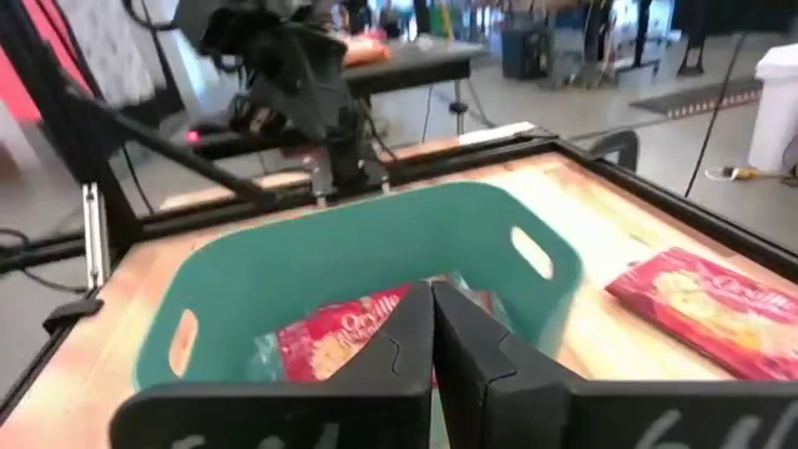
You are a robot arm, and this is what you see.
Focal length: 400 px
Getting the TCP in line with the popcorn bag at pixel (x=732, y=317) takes 10.3 inches right and 5.0 inches down.
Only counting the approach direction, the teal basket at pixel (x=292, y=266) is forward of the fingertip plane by 8.4 inches.
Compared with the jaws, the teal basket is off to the left.
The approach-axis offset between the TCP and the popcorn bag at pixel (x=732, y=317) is 7.1 inches.
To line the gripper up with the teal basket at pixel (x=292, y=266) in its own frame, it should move 3.9 inches left and 3.8 inches down.
